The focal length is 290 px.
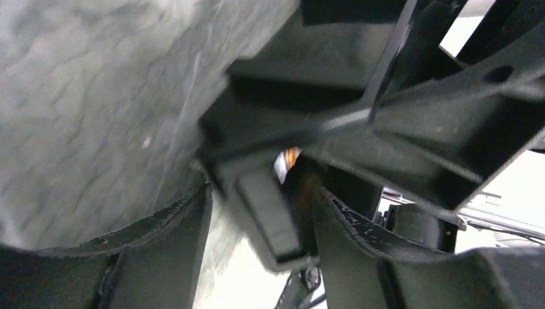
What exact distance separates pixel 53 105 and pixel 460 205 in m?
0.160

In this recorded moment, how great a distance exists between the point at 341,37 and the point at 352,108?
6.3cm

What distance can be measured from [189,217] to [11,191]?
5.2cm

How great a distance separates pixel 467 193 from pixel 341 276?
0.258 ft

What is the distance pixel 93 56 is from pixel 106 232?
6.4cm

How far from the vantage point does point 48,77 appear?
0.267ft

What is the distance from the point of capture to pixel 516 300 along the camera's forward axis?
1.18 inches

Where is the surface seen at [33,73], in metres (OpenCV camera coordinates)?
(-0.066, -0.022, 0.078)

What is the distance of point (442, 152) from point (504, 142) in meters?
0.022

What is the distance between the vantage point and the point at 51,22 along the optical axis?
0.079 metres

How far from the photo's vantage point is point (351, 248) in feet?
0.245

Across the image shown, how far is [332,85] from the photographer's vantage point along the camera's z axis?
0.407ft

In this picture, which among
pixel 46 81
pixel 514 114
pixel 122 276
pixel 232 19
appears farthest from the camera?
pixel 232 19

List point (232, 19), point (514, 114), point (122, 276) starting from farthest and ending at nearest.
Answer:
point (232, 19) > point (514, 114) > point (122, 276)

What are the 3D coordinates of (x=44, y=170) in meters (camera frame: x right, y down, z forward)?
(-0.069, 0.005, 0.085)

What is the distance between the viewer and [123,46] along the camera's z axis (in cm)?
9.9

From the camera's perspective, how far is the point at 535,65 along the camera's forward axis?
9.3 centimetres

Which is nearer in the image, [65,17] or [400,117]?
[65,17]

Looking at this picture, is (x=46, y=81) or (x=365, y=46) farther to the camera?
(x=365, y=46)

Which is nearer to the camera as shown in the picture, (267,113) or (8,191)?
(8,191)

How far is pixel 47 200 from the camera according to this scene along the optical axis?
0.088 meters

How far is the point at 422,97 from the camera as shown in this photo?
4.44 inches

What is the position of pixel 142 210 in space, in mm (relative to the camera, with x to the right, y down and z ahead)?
(-55, 24, 121)
